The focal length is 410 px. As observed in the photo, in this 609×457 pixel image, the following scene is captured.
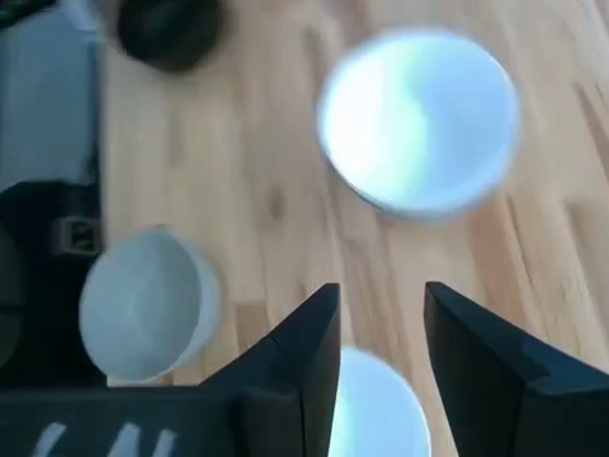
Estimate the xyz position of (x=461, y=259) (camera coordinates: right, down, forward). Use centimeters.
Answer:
(15.1, 3.0, 38.2)

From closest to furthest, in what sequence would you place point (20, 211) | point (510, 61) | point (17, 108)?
point (510, 61) < point (20, 211) < point (17, 108)

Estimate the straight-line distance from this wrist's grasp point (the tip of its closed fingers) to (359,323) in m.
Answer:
0.31

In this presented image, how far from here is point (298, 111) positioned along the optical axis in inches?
19.18

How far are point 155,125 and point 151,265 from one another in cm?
19.4

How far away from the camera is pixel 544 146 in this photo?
14.64 inches

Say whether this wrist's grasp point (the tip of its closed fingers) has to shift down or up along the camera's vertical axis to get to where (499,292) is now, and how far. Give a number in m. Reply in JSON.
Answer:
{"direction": "down", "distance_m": 0.041}

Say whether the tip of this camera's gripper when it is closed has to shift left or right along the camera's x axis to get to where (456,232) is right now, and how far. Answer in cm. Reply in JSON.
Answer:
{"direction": "right", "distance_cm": 12.6}

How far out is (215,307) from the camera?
1.554ft

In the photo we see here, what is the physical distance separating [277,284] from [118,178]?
0.922 feet

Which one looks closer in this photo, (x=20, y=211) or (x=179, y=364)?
(x=179, y=364)

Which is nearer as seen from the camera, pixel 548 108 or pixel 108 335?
pixel 548 108

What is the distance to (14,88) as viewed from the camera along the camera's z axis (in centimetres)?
210.8

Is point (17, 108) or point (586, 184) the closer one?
point (586, 184)

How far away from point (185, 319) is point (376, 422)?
9.56 inches

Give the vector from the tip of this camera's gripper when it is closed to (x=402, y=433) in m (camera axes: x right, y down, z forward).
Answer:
(0.066, 0.165, 0.251)

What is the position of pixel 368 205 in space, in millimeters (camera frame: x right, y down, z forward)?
(68, -25, 430)

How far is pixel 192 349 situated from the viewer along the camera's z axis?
46.4 cm

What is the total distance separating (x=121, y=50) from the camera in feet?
1.87

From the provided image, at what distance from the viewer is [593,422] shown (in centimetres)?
4.1

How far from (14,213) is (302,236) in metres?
0.73

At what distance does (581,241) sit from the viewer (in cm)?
34.4

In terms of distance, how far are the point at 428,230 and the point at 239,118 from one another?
0.27m

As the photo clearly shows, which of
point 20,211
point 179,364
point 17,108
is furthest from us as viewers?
point 17,108

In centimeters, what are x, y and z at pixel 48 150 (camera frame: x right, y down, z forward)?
(-112.0, -34.4, 192.5)

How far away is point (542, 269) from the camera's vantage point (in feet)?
1.16

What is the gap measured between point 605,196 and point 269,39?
420 mm
